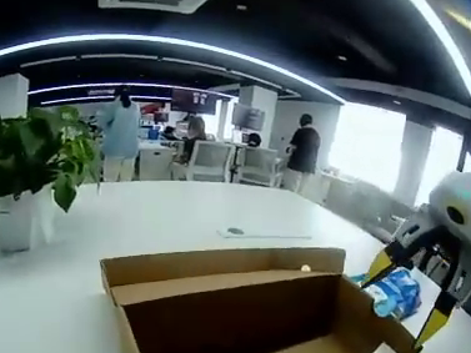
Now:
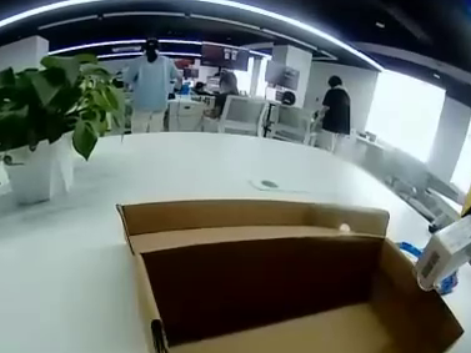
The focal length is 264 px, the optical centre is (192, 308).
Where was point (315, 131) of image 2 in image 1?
[280, 171]
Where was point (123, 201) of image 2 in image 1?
[102, 253]
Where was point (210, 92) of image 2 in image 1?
[179, 138]
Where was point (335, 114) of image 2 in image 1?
[302, 152]
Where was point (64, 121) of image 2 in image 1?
[46, 172]
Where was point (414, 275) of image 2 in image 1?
[370, 304]
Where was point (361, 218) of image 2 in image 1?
[320, 259]
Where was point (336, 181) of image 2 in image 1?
[300, 221]
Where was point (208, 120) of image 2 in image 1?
[176, 165]
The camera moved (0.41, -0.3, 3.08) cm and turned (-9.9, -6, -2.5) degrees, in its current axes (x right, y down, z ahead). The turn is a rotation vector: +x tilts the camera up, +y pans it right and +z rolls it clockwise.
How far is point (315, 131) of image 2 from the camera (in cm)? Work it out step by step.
Same point in image 1: (280, 171)
Lens distortion: too large to triangulate
Depth: about 248.2 cm
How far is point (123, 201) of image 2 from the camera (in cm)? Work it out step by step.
Same point in image 1: (102, 253)
Lens distortion: too large to triangulate
Depth: about 42.4 cm
